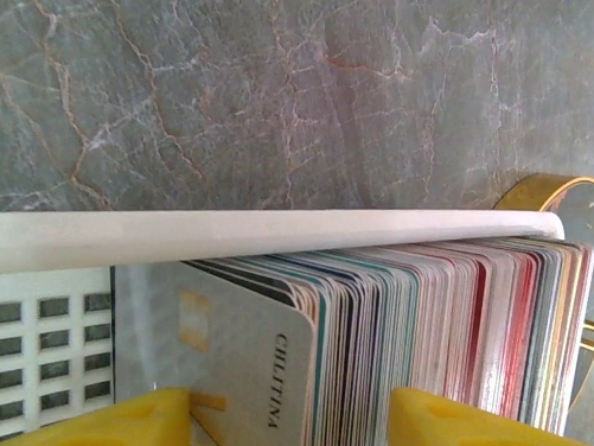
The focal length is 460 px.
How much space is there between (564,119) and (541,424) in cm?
16.9

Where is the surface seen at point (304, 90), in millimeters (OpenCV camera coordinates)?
(2, -39, 138)

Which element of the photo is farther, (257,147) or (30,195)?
(257,147)

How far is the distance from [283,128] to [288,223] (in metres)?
0.054

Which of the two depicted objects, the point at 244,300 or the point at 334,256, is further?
the point at 334,256

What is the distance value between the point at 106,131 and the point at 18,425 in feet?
0.225

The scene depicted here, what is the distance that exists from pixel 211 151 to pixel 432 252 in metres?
0.062

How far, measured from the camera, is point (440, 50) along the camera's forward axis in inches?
6.87

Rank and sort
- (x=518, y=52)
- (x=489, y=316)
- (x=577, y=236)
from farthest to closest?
(x=577, y=236), (x=518, y=52), (x=489, y=316)

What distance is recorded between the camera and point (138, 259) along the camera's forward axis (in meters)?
0.072

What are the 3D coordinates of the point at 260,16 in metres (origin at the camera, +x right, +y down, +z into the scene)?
(-0.010, -0.055, 0.125)

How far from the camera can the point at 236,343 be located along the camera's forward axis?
0.079 meters

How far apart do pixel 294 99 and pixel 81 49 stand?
5.9 cm

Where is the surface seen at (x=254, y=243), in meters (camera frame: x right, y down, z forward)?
(-0.008, 0.004, 0.085)

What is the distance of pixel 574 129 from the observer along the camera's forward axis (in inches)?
10.23

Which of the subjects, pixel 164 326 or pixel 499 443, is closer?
pixel 499 443

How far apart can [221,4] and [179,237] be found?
0.233 ft

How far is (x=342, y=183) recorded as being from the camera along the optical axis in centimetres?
15.4

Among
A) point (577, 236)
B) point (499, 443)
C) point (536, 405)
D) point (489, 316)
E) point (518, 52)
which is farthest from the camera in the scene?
point (577, 236)

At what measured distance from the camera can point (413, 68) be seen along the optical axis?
16.7 cm

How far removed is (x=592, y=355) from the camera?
0.285 metres

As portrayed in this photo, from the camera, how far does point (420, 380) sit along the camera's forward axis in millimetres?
101

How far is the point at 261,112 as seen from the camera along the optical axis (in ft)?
0.428
